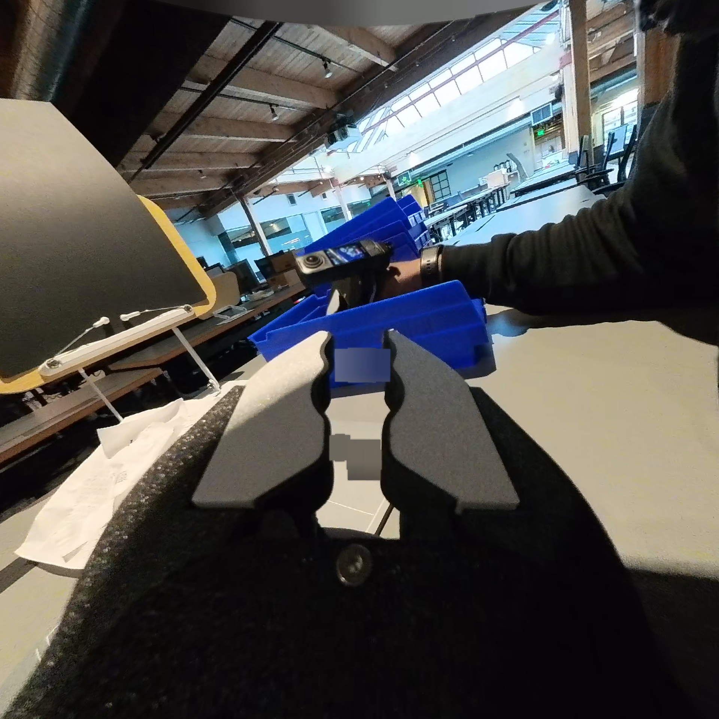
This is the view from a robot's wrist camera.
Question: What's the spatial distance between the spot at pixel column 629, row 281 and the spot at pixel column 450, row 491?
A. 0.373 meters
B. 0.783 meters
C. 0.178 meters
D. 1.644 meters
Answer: A

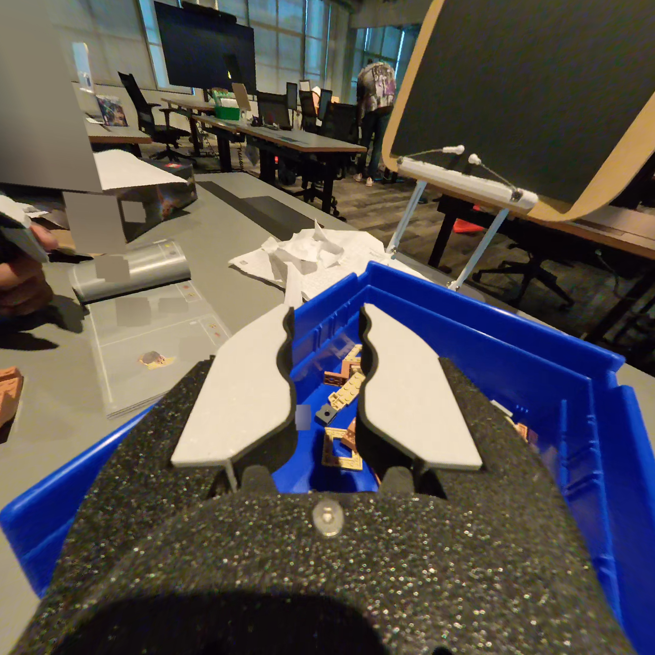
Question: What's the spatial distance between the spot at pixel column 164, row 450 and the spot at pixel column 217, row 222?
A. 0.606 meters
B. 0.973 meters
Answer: A

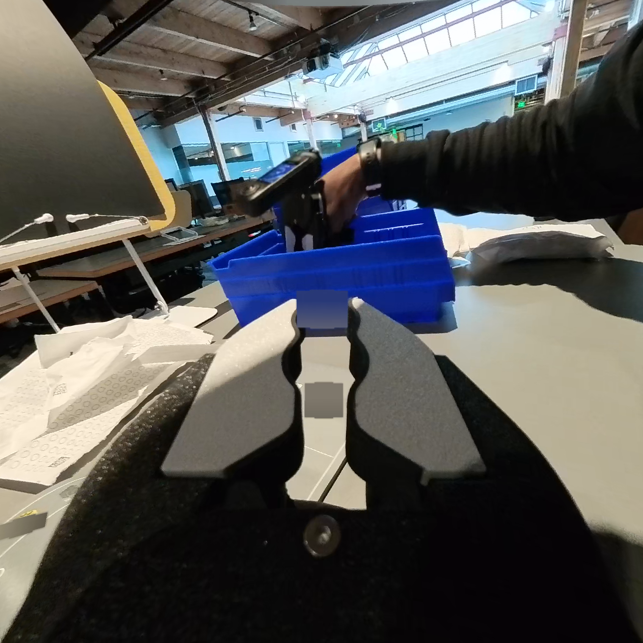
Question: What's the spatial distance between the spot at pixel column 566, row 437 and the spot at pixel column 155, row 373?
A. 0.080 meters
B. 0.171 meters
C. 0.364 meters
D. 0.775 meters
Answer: C

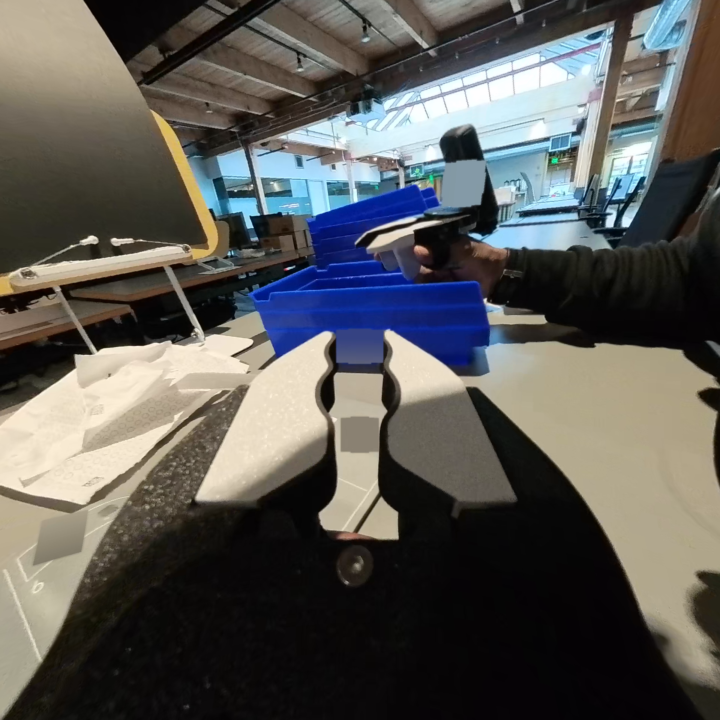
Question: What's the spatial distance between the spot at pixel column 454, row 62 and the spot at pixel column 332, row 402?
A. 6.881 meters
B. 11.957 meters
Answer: A

